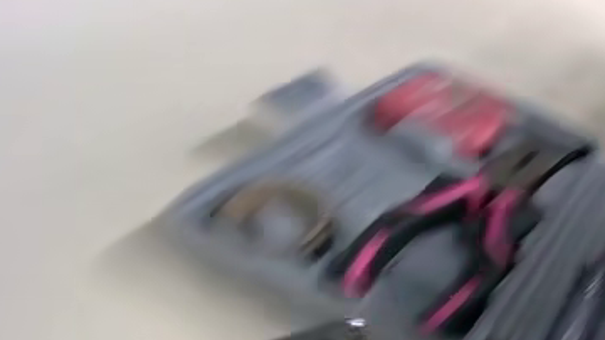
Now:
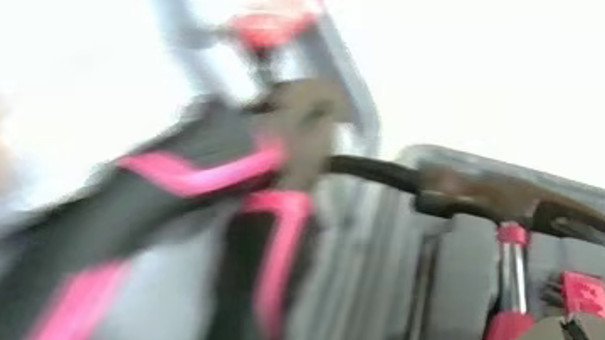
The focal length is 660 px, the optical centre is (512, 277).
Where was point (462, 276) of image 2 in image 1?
out of view
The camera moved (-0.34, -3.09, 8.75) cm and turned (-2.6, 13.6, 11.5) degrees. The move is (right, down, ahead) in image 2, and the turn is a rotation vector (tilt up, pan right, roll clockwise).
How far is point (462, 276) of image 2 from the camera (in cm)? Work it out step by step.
Match in image 1: out of view, so can't triangulate
Estimated depth ≈ 20.5 cm
